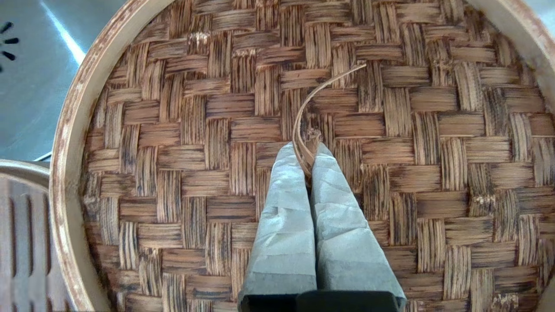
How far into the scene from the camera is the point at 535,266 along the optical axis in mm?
135

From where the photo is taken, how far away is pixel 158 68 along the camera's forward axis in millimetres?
170

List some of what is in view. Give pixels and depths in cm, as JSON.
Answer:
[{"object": "loop handle", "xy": [298, 126], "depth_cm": 15.0}]

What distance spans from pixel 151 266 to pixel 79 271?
39 mm

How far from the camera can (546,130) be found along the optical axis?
14.0 cm

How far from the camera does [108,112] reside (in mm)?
170

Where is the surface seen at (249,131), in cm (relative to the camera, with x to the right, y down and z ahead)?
(-1.4, -1.5, 15.8)

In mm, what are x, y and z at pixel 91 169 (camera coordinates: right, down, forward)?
(-110, 8, 167)

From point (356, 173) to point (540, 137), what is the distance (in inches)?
3.81

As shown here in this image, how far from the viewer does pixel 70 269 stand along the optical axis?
154 mm

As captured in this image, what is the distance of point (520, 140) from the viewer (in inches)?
5.59

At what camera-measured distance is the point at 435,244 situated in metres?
0.14

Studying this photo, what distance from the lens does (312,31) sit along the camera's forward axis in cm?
15.9

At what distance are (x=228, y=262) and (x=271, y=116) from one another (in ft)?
0.28

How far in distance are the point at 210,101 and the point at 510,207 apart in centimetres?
17.2
